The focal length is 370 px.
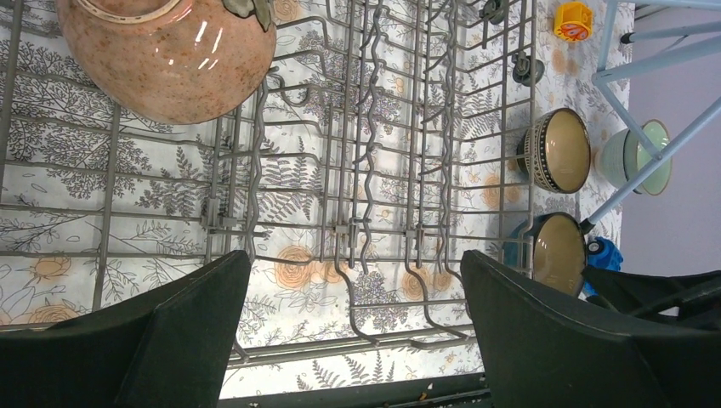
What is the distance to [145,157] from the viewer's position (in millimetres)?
273

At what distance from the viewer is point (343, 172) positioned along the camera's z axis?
35.3cm

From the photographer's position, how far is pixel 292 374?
33.3 cm

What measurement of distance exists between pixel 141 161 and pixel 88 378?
250 mm

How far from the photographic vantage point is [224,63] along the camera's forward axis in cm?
21.6

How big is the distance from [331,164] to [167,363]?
28.4 centimetres

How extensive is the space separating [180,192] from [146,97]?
0.089 meters

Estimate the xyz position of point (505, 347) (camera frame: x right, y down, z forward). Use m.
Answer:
(0.042, 0.040, 0.105)

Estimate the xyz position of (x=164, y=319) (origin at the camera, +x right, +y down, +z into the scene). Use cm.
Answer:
(-4.6, 2.6, 8.4)

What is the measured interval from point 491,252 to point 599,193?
1.005 ft

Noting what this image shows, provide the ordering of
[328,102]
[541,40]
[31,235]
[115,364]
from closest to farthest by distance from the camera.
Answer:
[115,364], [31,235], [328,102], [541,40]

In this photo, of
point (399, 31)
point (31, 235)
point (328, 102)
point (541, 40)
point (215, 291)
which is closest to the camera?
point (215, 291)

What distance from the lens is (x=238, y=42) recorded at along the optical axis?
8.53 inches

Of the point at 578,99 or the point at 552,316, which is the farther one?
the point at 578,99

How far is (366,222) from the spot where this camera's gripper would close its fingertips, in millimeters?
224

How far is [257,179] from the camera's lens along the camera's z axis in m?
0.309

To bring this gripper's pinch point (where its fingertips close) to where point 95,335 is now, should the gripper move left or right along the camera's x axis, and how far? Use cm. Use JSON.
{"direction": "left", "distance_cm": 4.4}

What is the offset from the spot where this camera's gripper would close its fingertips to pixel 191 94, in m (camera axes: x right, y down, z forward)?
(-0.101, -0.087, 0.070)

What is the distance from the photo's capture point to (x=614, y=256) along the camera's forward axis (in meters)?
0.588

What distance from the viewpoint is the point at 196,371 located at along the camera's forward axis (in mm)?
101

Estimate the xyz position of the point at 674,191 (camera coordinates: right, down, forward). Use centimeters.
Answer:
(57.9, -3.0, 67.0)

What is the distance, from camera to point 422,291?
0.417 meters

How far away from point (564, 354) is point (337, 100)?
32.5 centimetres

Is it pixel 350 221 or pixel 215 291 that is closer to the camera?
pixel 215 291

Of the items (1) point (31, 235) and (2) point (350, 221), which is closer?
(1) point (31, 235)

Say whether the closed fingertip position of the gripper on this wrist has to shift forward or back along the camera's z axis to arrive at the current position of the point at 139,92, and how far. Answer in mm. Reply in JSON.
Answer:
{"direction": "forward", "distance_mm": 63}

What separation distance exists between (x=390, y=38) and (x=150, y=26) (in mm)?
266
